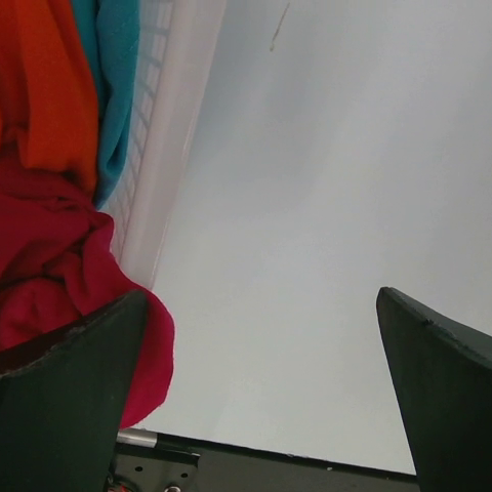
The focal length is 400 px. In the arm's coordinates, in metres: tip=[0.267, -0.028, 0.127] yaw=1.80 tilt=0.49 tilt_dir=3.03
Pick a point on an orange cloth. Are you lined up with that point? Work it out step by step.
Orange cloth: pixel (13, 82)
Where the gripper would land: (229, 202)
Gap right in the image ≈ -0.082 m
Gap up in the image ≈ 0.074 m
Image right, in the arm's axes = (cos(yaw), sin(yaw)) = (cos(1.80), sin(1.80)) = (-0.227, 0.974)
Image up, in the arm's axes = (-sin(yaw), cos(yaw)) = (-0.974, -0.227)
Move = gap right × image right + gap up × image up = -0.082 × (-0.227, 0.974) + 0.074 × (-0.974, -0.227) = (-0.053, -0.097) m
New position = tip + move = (0.267, -0.028) + (-0.053, -0.097) = (0.214, -0.125) m
Distance to move = √((-0.053)² + (-0.097)²) = 0.111 m
Lined up (within 0.02 m)? 0.111 ≥ 0.02, so no
